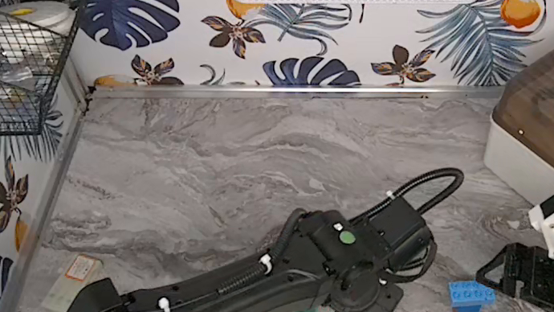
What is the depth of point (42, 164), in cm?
114.3
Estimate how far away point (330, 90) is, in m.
1.286
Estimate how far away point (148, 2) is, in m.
1.119
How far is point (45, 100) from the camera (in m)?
0.756
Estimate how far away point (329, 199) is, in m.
1.076
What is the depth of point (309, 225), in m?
0.583
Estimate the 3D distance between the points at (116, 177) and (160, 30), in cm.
29.9
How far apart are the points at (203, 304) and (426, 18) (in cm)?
81.4
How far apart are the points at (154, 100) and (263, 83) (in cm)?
22.7
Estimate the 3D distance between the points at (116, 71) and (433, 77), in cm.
66.4
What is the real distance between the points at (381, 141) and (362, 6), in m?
0.258
